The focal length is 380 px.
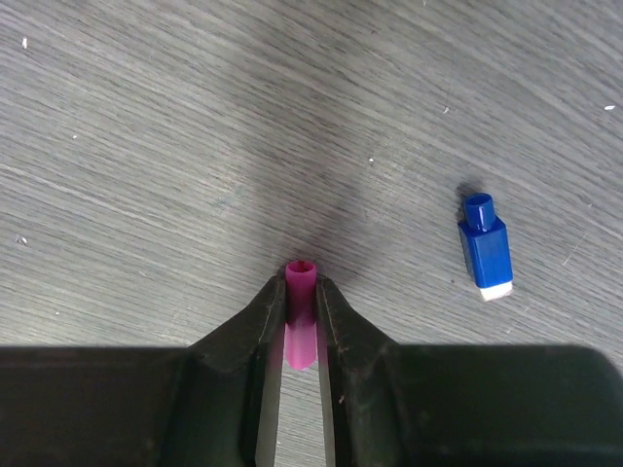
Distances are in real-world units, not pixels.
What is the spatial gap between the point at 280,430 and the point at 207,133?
0.508 feet

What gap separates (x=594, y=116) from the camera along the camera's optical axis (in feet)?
0.387

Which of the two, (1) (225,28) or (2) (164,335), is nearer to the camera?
(1) (225,28)

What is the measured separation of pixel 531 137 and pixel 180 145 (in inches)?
4.44

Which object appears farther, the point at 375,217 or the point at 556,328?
the point at 556,328

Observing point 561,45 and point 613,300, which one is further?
point 613,300

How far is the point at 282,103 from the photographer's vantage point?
0.384ft

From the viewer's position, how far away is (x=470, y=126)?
0.394 feet

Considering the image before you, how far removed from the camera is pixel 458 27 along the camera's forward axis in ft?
0.348

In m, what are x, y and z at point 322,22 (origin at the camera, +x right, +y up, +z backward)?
(0.005, 0.060, -0.106)

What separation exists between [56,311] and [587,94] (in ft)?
0.686

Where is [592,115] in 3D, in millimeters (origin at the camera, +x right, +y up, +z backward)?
(89, 38, -118)

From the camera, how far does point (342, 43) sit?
0.356 ft

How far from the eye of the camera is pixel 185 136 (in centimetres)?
12.2

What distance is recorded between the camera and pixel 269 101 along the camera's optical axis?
11.7 centimetres

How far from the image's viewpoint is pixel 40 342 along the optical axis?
6.62 inches

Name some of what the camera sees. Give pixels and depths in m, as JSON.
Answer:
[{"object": "magenta cap", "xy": [302, 277], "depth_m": 0.135}, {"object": "blue cap", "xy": [484, 245], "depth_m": 0.128}]

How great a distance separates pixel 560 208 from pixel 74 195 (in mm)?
171
